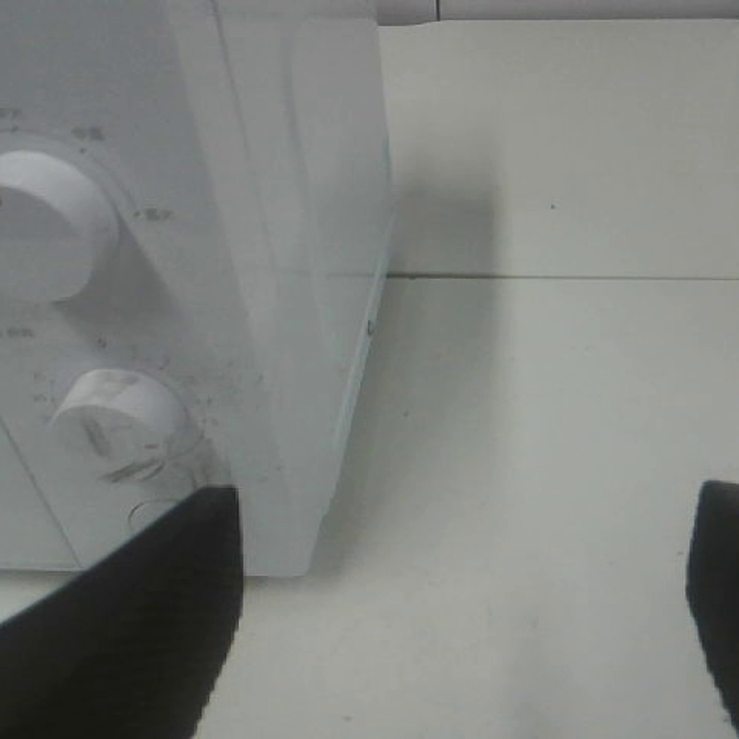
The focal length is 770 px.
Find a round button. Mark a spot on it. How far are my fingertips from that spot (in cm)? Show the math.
Where the fingertips would meet: at (465, 539), depth: about 12.0 cm
Round button: at (45, 224), depth: about 19.4 cm
Ahead = object depth - fingertip depth = 19.4 - 12.0 = 7.4 cm
Right of the fingertips: about -10.5 cm
Down from the fingertips: about -6.0 cm
Straight-line distance = sqrt(ahead^2 + right^2 + down^2) = sqrt(7.4^2 + (-10.5)^2 + (-6.0)^2) = 14.2 cm
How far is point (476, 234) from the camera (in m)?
0.57
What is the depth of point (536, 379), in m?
0.44
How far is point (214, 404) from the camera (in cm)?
25.2
